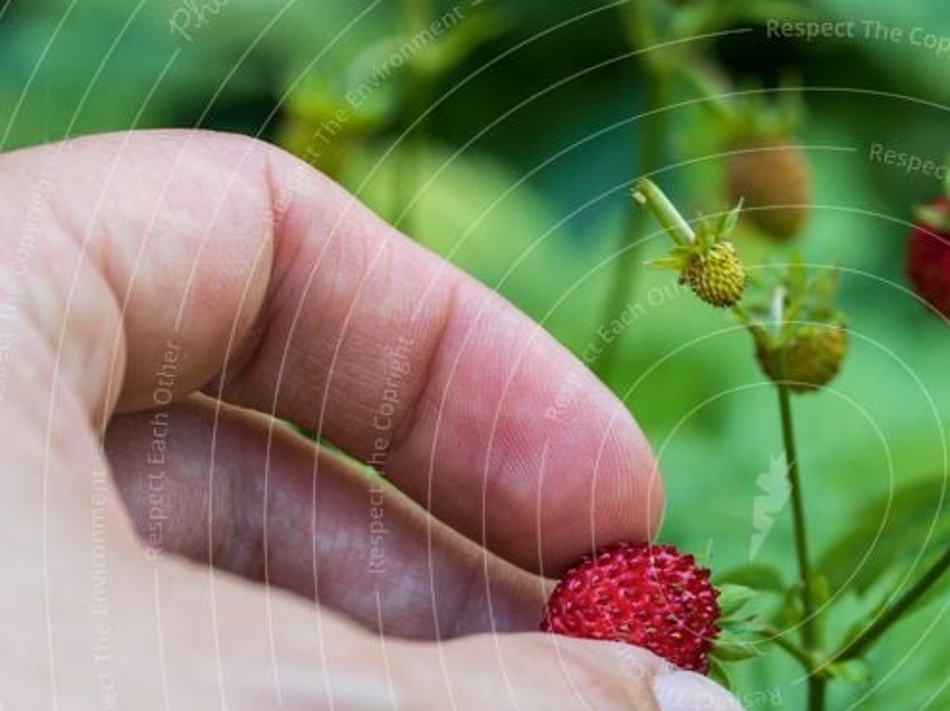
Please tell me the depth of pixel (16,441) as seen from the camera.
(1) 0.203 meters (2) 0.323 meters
1
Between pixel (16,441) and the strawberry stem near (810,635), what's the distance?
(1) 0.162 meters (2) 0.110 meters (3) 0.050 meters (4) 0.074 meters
4
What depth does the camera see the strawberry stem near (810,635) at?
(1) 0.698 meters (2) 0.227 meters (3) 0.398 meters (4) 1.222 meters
2
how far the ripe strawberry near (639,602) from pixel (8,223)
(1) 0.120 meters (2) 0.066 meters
2
